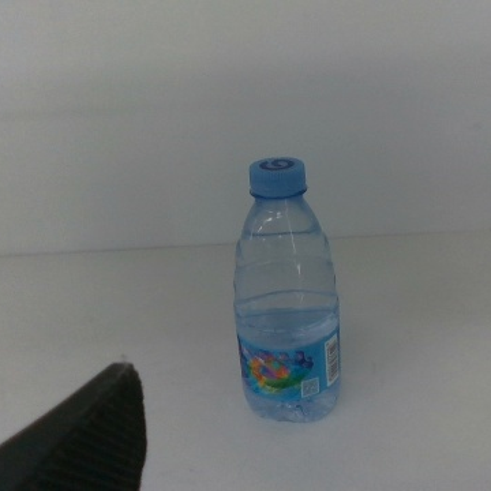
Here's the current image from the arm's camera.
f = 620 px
Q1. To get my fingers lined up with the bottle at (285, 272), which way and how far do I move sideways? Reply in plain English.
A1. I'd say 0.015 m left.

Q2. Project the fingertip-to-bottle at (285, 272) vector onto the approach axis: how long is it? Reply in plain English.
A2. Around 0.229 m to go.

